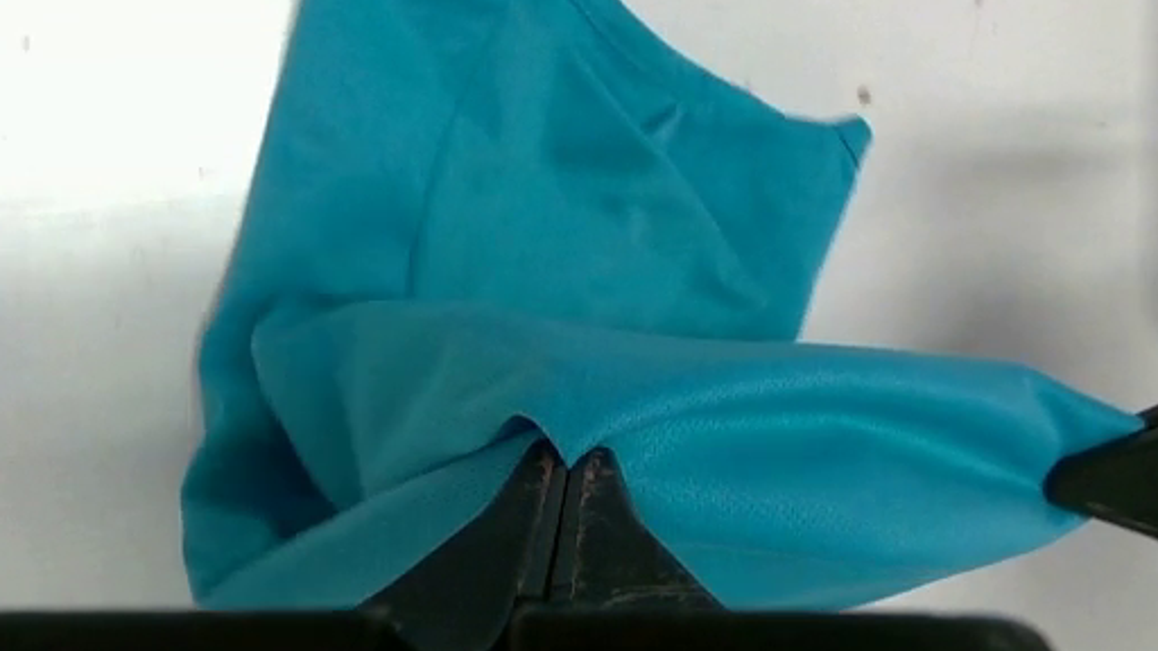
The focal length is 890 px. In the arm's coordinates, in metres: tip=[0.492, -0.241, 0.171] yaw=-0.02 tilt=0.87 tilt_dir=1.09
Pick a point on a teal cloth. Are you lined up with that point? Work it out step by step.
Teal cloth: pixel (523, 227)
Going straight down, the gripper lands at: (367, 362)
Gap right in the image ≈ 0.054 m
Gap up in the image ≈ 0.044 m
Image right, in the arm's axes = (cos(yaw), sin(yaw)) = (cos(-0.02), sin(-0.02)) = (1.000, -0.020)
Image up, in the arm's axes = (-sin(yaw), cos(yaw)) = (0.020, 1.000)
Move = gap right × image right + gap up × image up = 0.054 × (1.000, -0.020) + 0.044 × (0.020, 1.000) = (0.055, 0.043) m
Target = tip + move = (0.492, -0.241) + (0.055, 0.043) = (0.547, -0.198) m
Distance to move = √(0.055² + 0.043²) = 0.070 m
Lined up (within 0.02 m)? 0.070 ≥ 0.02, so no
